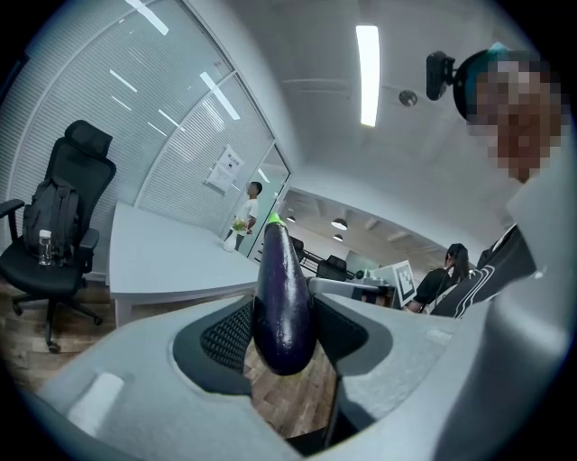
The real-world distance between point column 398, row 205 and the eggplant at column 282, row 297 is approximately 2.98 metres.
A straight line from point column 373, row 185 to point column 229, row 140 would be 2.61 metres long.
Of point column 232, row 211 and the eggplant at column 282, row 297, the one with the larger depth is point column 232, row 211.
From the viewpoint, point column 346, row 119 is farther than point column 228, row 261 by approximately 1.18 metres.
In the comparison between point column 373, row 185 and point column 279, row 119, the closer to the camera is point column 279, row 119.
